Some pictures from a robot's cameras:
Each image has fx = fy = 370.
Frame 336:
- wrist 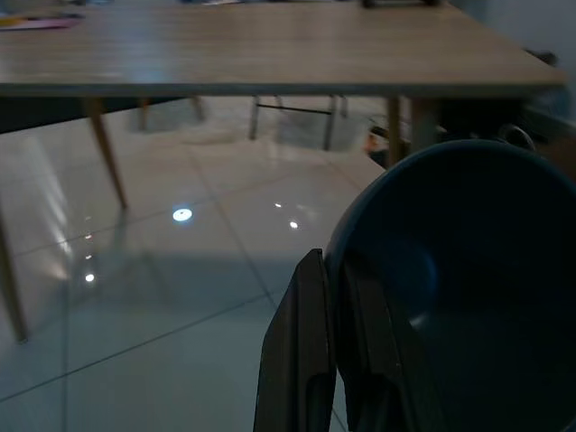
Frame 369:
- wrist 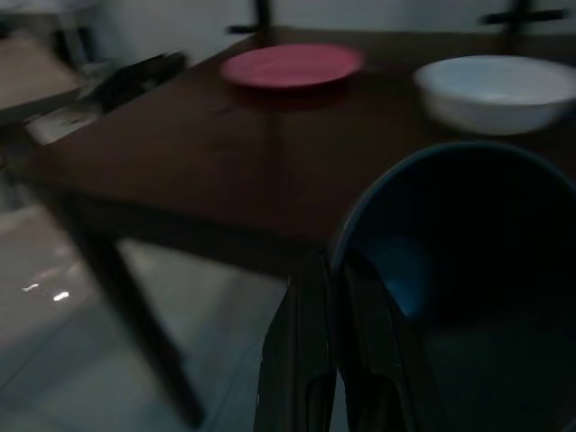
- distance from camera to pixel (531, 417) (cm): 11
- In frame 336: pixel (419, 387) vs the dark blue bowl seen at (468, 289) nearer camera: pixel (419, 387)
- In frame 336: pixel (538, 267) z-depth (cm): 12
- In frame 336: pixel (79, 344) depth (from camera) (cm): 89
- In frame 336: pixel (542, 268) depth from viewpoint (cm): 12
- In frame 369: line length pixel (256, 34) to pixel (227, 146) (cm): 49
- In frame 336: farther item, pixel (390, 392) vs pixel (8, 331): pixel (8, 331)
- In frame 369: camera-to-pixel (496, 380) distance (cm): 12
